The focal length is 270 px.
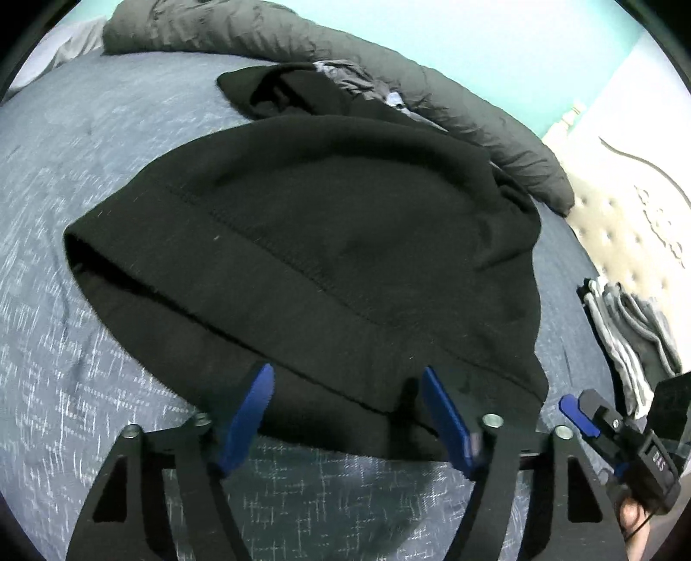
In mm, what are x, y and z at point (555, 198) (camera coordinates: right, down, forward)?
(769, -359, 701)

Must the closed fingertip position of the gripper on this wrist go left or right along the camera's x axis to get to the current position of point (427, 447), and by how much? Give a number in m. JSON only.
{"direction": "right", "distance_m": 0.048}

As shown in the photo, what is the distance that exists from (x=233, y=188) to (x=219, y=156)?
1.9 centimetres

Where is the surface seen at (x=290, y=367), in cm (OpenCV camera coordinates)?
(-2.4, 3.1, 11.2)

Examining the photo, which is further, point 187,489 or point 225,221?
point 225,221

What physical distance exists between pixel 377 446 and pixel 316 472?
0.03m

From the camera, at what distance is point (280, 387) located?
0.361ft

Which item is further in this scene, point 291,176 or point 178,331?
point 291,176

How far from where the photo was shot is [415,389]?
12.9 centimetres

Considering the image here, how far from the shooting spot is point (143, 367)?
0.09 meters

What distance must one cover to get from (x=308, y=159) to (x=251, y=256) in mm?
74

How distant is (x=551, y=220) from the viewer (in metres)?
0.67

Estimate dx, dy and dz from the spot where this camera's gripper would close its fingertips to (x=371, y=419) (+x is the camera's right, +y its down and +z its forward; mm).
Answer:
(13, 27, -7)

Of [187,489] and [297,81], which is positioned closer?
[187,489]

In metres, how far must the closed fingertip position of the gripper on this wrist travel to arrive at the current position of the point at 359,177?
0.12

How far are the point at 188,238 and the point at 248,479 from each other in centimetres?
10.6

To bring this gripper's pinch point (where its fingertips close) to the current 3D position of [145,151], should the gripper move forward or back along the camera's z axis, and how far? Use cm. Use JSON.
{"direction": "forward", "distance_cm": 2.0}

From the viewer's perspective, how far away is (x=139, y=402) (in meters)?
0.08

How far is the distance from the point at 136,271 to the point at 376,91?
1.846ft

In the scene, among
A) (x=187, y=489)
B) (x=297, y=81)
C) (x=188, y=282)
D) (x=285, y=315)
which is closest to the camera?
(x=187, y=489)

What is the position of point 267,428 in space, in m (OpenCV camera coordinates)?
(-0.034, 0.058, 0.104)

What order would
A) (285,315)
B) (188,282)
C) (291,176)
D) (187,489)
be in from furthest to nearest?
(291,176), (285,315), (188,282), (187,489)

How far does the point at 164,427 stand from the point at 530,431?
0.456 ft

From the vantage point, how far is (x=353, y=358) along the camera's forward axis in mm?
125

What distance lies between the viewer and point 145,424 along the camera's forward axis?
0.08 meters

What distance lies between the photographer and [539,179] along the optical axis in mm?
672

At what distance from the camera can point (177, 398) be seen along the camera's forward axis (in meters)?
0.09
